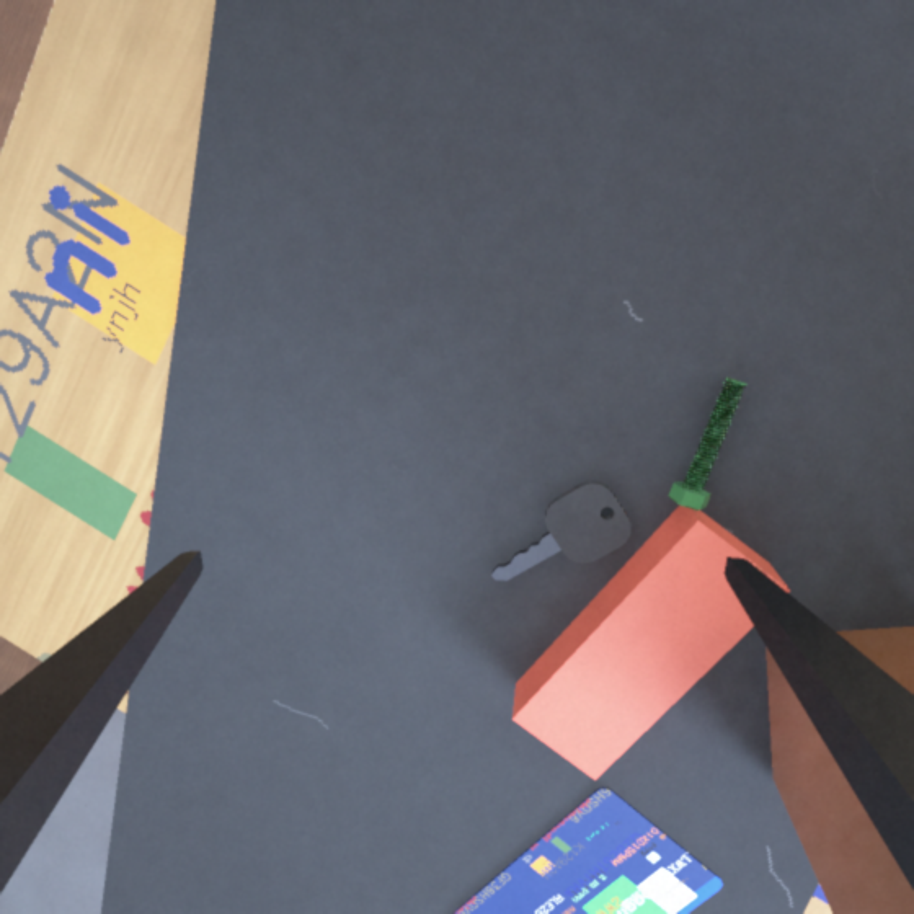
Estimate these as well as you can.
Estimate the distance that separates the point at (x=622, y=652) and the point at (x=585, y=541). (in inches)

1.3

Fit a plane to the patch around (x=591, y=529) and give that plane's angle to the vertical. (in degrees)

90

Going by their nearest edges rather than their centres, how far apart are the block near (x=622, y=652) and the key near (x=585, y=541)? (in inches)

0.2

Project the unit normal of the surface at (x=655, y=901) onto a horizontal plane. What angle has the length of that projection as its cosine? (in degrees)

90

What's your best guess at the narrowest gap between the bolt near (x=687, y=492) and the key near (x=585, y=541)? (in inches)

0.5

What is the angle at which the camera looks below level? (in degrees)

73

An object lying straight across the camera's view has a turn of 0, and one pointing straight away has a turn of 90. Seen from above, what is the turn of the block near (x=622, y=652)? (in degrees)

54

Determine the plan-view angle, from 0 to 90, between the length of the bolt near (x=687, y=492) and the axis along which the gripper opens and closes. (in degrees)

74

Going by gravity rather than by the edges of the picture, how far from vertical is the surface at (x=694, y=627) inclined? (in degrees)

90

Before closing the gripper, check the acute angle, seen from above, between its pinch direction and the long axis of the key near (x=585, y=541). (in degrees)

35

